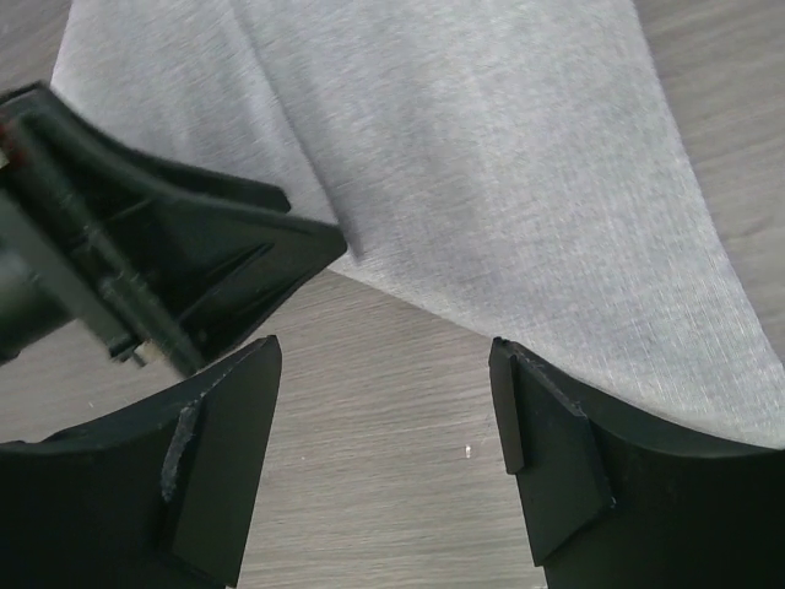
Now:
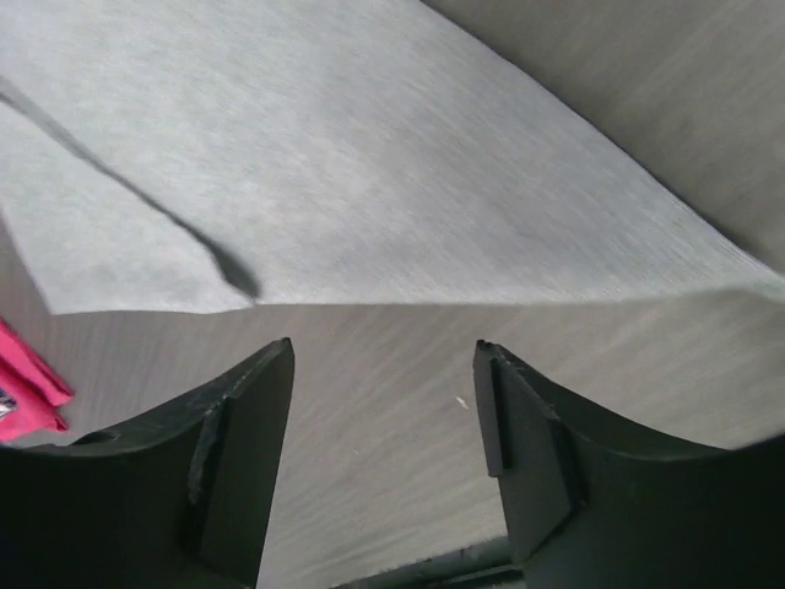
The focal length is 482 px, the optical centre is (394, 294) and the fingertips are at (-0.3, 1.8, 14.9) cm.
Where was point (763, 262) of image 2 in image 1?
out of view
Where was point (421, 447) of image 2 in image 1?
[388, 477]
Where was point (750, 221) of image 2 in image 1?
out of view
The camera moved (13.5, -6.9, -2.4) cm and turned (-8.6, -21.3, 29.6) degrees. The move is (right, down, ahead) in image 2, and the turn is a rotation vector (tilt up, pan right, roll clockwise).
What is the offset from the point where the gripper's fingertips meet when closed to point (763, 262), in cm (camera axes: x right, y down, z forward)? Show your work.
In image 1: out of view, so can't triangulate
Depth by eye ≈ 16.9 cm
Right of the camera ≈ 13.1 cm
Down from the camera ≈ -1.1 cm
From the fingertips = (right, down, depth) - fingertips = (13.1, -1.1, 16.9) - (-0.3, 1.8, 14.9) = (13.4, -2.9, 2.0) cm
Between the fingers? no
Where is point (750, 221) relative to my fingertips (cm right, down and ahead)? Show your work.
In image 1: out of view, so can't triangulate
Depth by eye ≈ 16.4 cm
Right of the camera ≈ 12.3 cm
Down from the camera ≈ -2.5 cm
From the fingertips = (right, down, depth) - fingertips = (12.3, -2.5, 16.4) - (-0.3, 1.8, 14.9) = (12.6, -4.3, 1.5) cm
Between the fingers? no
